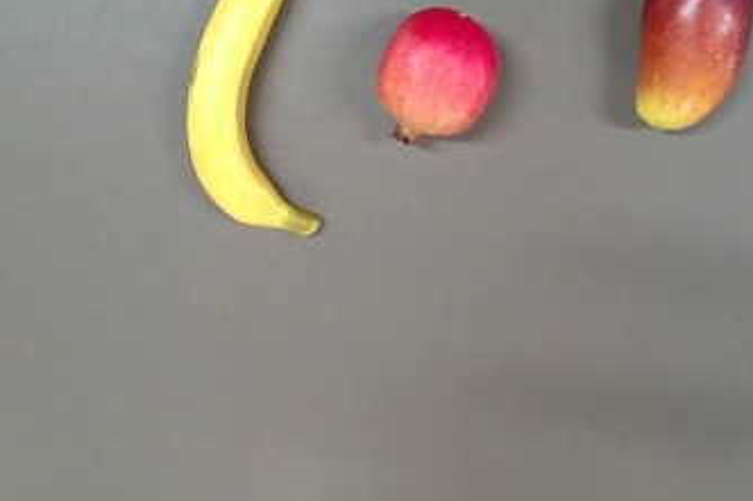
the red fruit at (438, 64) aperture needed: 0.075 m
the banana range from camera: 0.586 m
